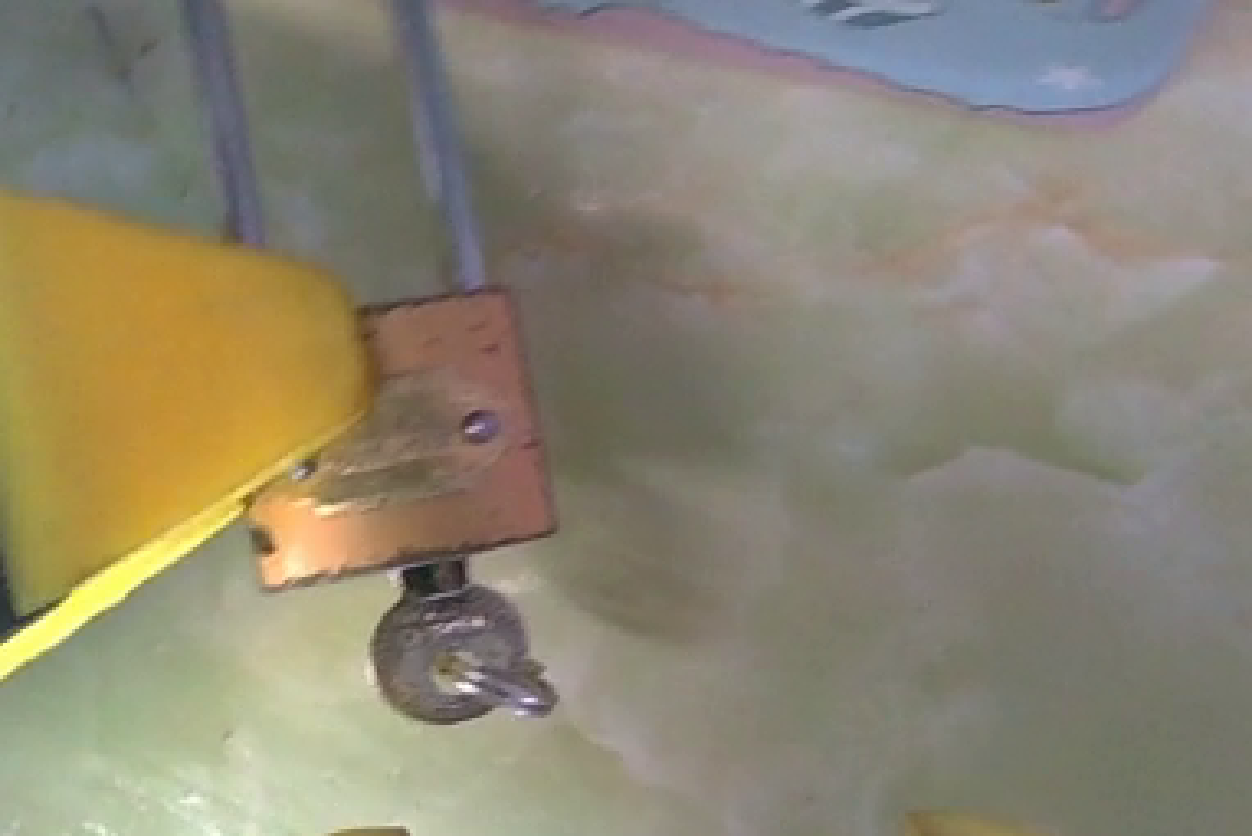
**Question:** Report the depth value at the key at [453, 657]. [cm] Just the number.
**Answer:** 12.8

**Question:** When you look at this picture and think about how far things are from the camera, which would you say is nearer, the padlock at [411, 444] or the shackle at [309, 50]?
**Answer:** padlock

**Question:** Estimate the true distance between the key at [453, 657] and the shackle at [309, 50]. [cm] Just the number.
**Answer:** 9.3

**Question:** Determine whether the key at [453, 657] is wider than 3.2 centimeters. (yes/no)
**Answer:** no

